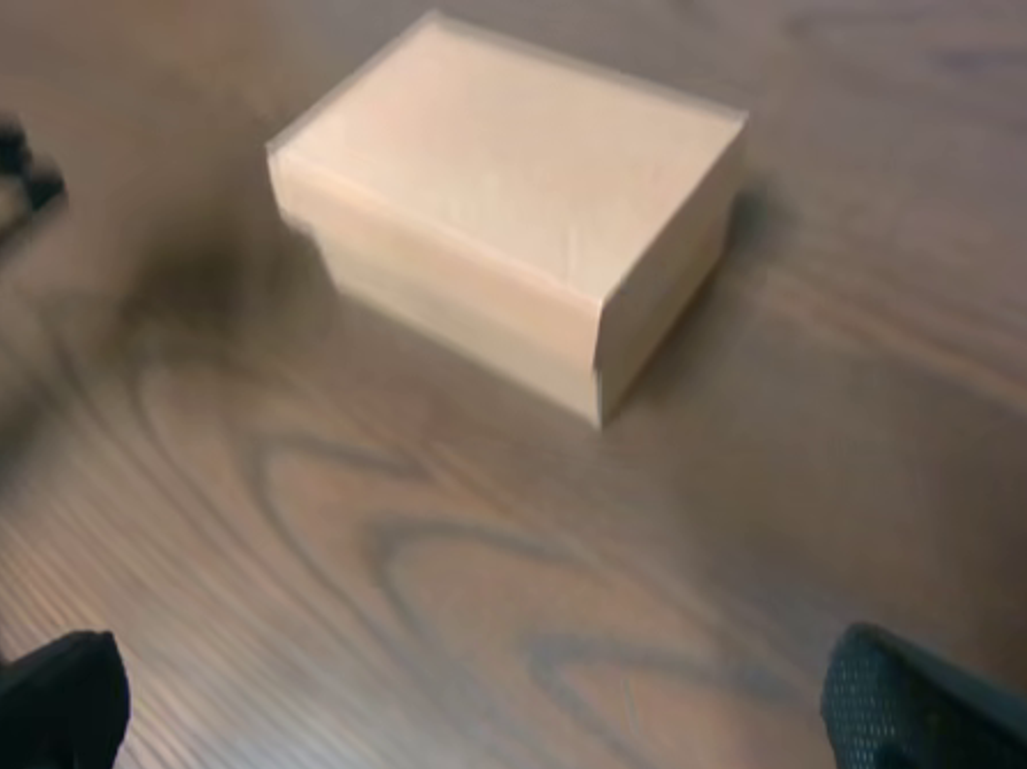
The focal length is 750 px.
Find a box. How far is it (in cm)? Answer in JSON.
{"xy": [506, 182], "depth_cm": 34.3}
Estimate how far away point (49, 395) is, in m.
0.460
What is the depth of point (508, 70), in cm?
38.9
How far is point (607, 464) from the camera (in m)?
0.380
